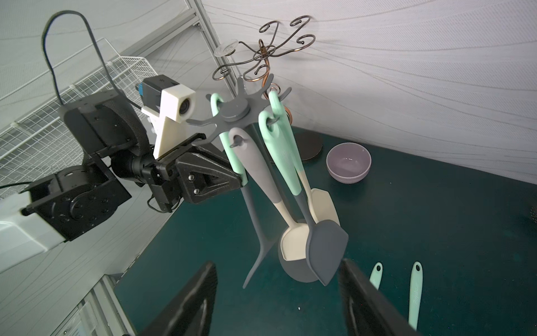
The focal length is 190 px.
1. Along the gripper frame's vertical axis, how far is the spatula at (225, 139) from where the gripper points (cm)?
It's 2.0 cm up.
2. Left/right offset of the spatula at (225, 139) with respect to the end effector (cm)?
My estimate is 5.5 cm left.
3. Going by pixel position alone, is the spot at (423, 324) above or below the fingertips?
The spot at (423, 324) appears below the fingertips in the photo.
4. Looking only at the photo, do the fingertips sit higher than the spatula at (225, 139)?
No.
